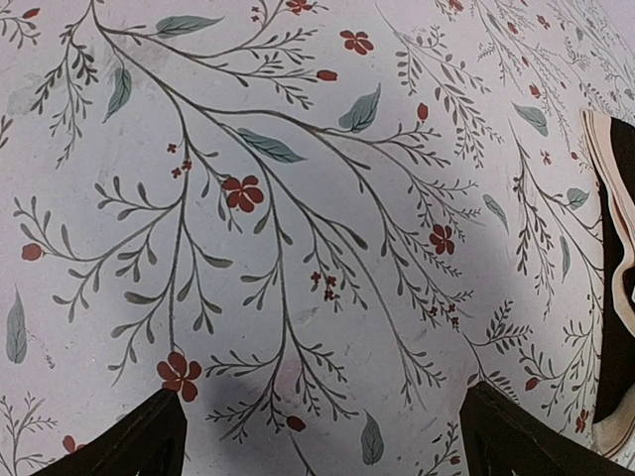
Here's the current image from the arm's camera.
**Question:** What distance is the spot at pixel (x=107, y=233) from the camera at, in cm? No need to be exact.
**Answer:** 11 centimeters

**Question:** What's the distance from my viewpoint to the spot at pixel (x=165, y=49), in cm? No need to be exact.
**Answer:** 12 centimeters

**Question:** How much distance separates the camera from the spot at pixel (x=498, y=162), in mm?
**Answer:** 161 millimeters

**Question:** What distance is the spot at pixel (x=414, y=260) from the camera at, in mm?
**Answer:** 140 millimeters

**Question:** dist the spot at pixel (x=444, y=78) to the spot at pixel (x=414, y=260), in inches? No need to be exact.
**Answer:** 4 inches

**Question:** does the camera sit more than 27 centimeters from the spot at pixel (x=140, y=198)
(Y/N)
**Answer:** N

